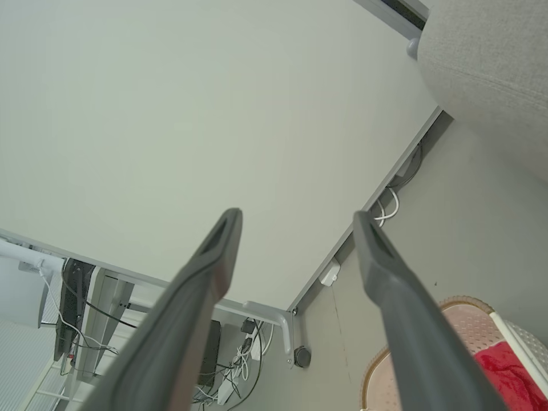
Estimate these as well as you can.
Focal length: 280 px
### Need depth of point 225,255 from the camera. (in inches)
The depth is 3.3 inches.

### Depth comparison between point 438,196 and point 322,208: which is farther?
Point 322,208 is further away.

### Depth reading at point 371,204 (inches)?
Roughly 32.1 inches.

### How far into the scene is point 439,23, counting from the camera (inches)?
12.5 inches or so.

